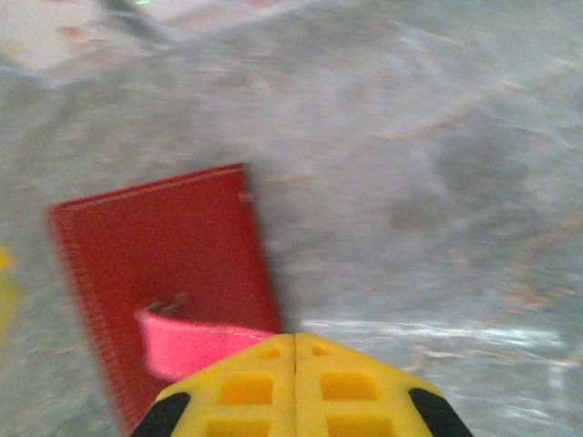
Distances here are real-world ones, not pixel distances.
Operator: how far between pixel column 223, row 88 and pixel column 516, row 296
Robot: 0.15 m.
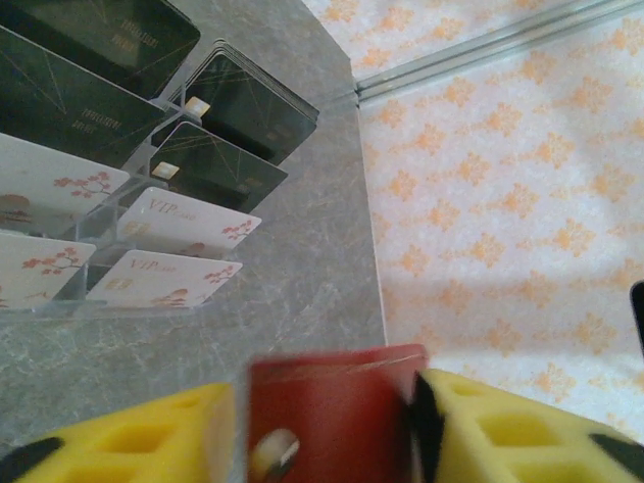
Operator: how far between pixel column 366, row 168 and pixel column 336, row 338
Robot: 0.41 m.
